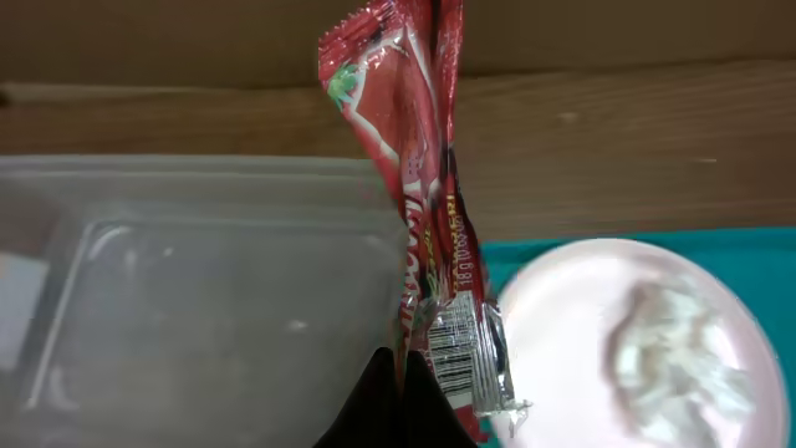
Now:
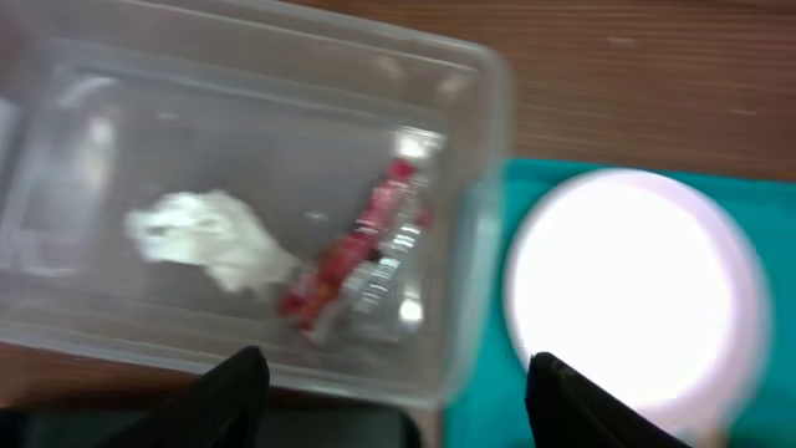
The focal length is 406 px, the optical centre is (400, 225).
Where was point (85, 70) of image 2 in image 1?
[106, 224]
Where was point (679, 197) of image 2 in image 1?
[660, 258]
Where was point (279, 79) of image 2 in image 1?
[257, 206]
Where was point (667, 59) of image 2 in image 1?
[622, 122]
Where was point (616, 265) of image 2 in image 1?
[606, 339]
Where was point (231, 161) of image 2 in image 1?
[222, 284]
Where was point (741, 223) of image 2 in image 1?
[743, 274]
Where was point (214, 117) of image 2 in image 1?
[207, 247]
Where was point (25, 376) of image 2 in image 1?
out of view
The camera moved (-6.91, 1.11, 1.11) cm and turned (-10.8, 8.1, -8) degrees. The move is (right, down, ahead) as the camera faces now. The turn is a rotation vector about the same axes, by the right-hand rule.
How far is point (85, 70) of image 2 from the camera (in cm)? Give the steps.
In image 1: (106, 224)
Lens distortion: small
With the camera's turn undone = (106, 224) rotated by (10.8, -8.1, 8) degrees = (6, 89)
Parallax in x = 6 - 85 = -79 px
Pixels from centre = 6 - 400 = -394 px
Depth = (focal length · move right - pixels from centre · move ahead) / parallax = (406 · (-6.91) - (-394) · 1.11) / (-79) = (-2805.46 - (-437.34)) / (-79) = -2368.12 / (-79) = 30.0 cm
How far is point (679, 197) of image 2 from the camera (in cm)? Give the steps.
In image 1: (660, 258)
Lens distortion: small
With the camera's turn undone = (660, 258) rotated by (10.8, -8.1, 8) degrees = (583, 211)
Parallax in x = 583 - 679 = -96 px
Pixels from centre = 583 - 400 = 183 px
Depth = (focal length · move right - pixels from centre · move ahead) / parallax = (406 · (-6.91) - 183 · 1.11) / (-96) = (-2805.46 - 203.13) / (-96) = -3008.59 / (-96) = 31.3 cm
